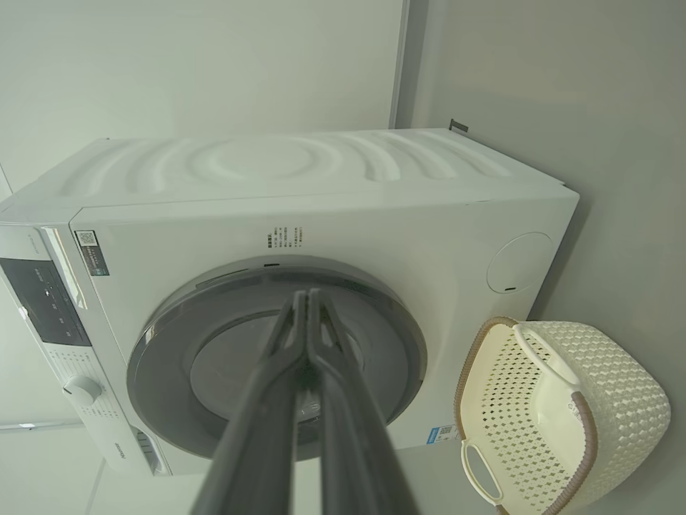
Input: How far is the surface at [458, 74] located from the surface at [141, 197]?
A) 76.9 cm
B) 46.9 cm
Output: A
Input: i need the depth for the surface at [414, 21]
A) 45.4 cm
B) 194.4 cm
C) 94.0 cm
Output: C
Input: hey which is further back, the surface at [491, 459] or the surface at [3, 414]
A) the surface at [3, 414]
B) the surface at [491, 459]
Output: A
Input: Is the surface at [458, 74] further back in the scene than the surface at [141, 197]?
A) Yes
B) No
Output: A
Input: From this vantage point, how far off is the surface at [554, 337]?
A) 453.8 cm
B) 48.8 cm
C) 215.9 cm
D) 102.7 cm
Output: B
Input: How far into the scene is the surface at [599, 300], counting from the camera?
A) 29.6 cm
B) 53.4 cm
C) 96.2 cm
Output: B
